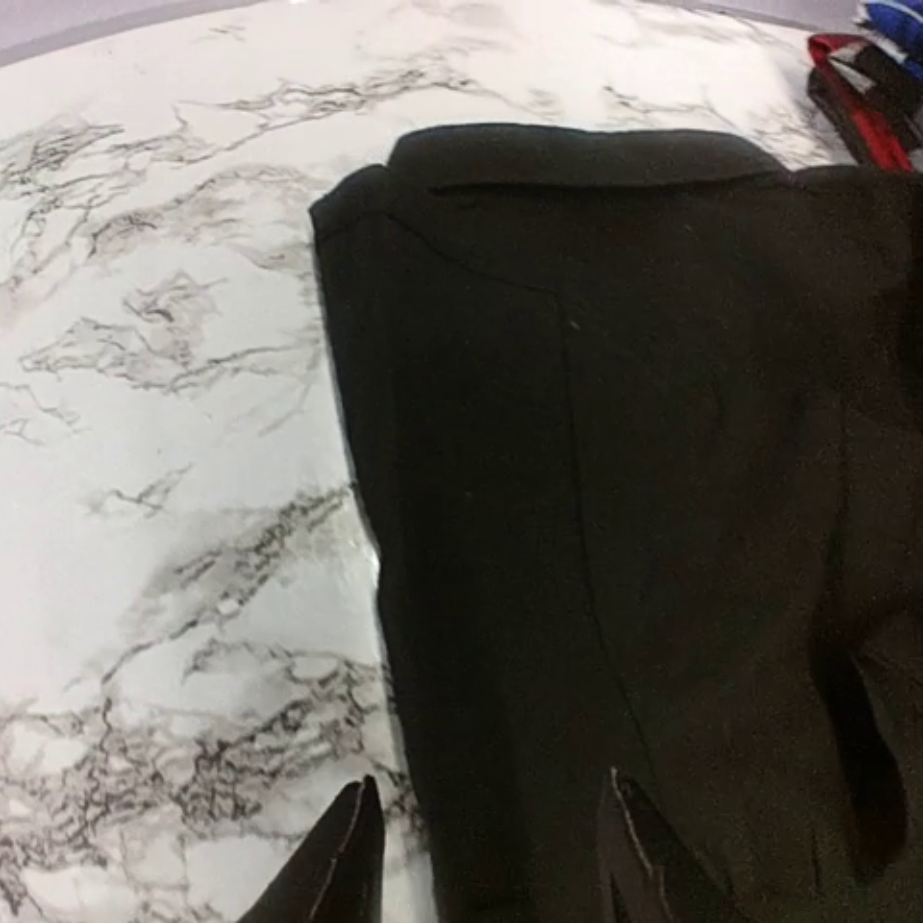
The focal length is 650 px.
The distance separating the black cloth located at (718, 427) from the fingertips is sixteen centimetres.
